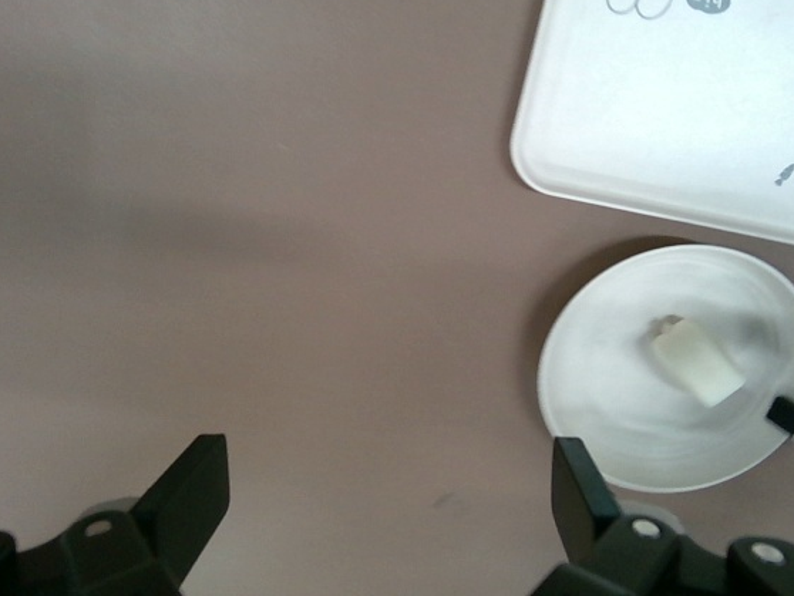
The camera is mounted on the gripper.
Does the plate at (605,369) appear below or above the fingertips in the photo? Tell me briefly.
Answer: The plate at (605,369) appears above the fingertips in the photo.
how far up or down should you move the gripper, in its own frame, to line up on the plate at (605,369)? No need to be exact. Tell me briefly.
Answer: It's 0.04 meters down in the gripper's frame.
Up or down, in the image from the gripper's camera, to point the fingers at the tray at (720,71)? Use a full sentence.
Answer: Seen from the hand camera, aiming at the tray at (720,71) calls for a shift up.
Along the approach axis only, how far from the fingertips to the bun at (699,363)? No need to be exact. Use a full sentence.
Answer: Projected onto the approach axis, the distance from the fingertips to the bun at (699,363) comes to 0.23 meters.
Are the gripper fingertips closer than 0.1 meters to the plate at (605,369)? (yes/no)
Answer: No.
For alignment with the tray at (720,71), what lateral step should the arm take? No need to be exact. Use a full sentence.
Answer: Seen from the wrist camera, the tray at (720,71) is offset from the fingertips by 0.20 meters right.
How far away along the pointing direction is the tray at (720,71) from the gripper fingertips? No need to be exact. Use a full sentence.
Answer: Ignoring sideways offset, the tray at (720,71) is ahead of the fingertips along the tool axis by 0.21 meters.
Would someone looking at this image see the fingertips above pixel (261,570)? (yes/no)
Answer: Yes.
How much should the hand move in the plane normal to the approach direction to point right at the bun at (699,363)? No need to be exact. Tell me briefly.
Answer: The gripper should go 0.21 meters right and 0.03 meters down.
